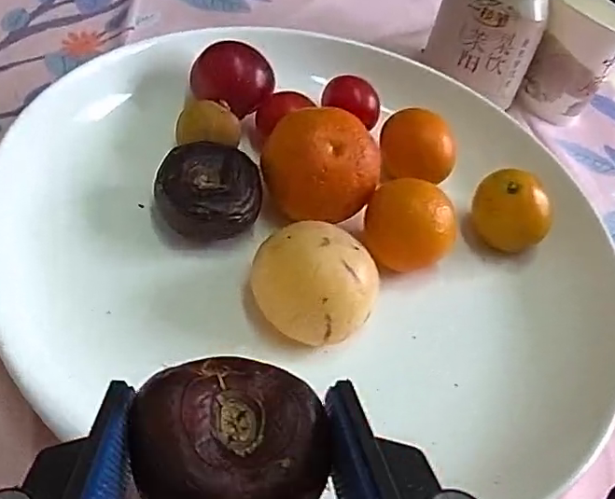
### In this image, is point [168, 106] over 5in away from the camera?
yep

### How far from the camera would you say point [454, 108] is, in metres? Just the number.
0.292

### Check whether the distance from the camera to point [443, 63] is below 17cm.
nope

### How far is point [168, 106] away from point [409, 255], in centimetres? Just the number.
13.0

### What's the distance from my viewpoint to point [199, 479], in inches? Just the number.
3.8

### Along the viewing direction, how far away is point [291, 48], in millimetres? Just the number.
289

